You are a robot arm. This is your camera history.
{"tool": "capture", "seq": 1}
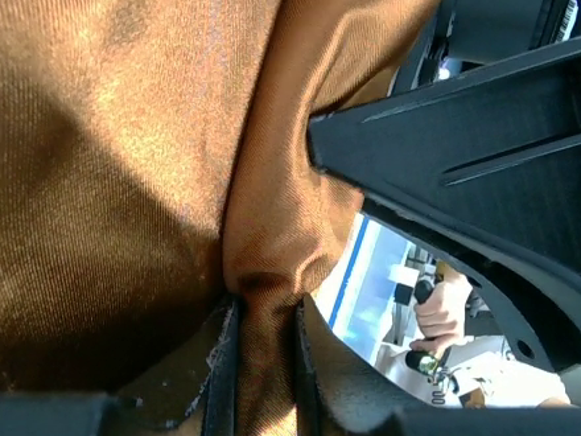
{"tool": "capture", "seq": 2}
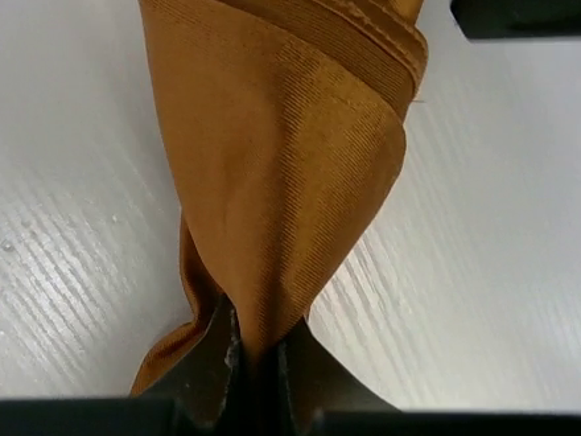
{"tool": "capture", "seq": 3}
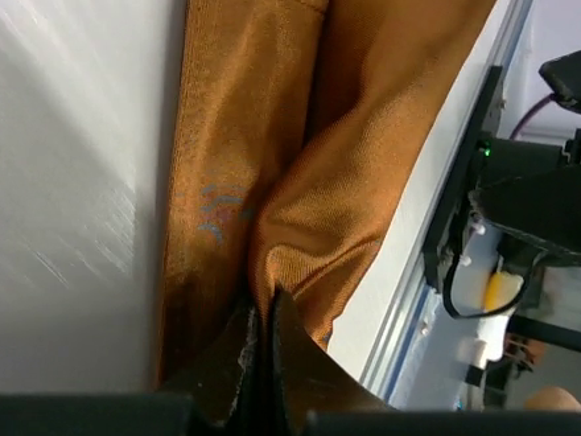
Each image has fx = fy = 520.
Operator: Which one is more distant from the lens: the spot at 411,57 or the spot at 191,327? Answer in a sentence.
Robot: Of the two, the spot at 411,57 and the spot at 191,327, the farther is the spot at 411,57.
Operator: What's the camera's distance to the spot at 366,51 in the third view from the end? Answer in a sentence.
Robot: The depth of the spot at 366,51 in the third view from the end is 137 mm.
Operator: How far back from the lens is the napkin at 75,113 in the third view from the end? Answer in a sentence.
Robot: From the look of it, the napkin at 75,113 in the third view from the end is 88 mm from the camera.
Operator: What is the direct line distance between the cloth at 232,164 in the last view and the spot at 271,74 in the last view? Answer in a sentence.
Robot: The 3D distance between the cloth at 232,164 in the last view and the spot at 271,74 in the last view comes to 28 mm.
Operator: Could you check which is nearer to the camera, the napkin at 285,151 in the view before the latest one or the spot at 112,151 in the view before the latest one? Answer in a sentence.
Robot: From the camera's viewpoint, the closer of the napkin at 285,151 in the view before the latest one and the spot at 112,151 in the view before the latest one is the napkin at 285,151 in the view before the latest one.
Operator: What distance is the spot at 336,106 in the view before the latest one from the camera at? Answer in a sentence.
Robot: The spot at 336,106 in the view before the latest one lies at roughly 103 mm from the camera.
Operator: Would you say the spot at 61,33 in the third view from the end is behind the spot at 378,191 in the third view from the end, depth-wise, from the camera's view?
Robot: No.
